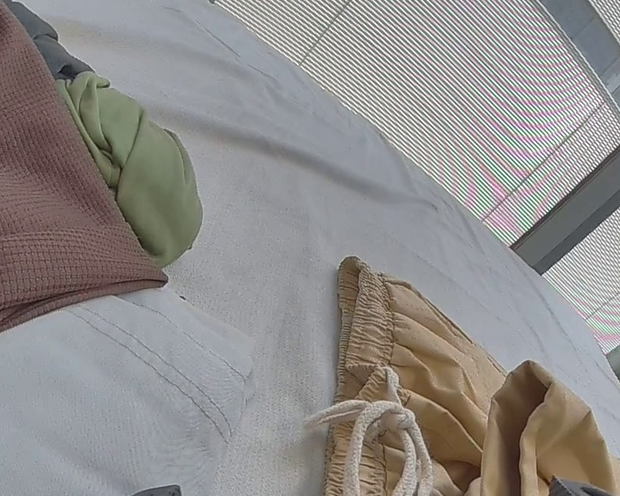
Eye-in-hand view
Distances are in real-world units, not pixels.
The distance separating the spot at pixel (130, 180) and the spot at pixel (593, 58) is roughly 130.9 centimetres.
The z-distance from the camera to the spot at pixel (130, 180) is 19.1 centimetres.
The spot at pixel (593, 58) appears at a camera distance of 93.8 centimetres.
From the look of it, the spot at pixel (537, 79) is 102.4 centimetres from the camera.
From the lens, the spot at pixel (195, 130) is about 34.4 centimetres away.
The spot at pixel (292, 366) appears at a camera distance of 22.0 centimetres.
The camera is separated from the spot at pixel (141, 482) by 10.7 centimetres.
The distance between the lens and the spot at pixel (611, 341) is 136.2 centimetres.
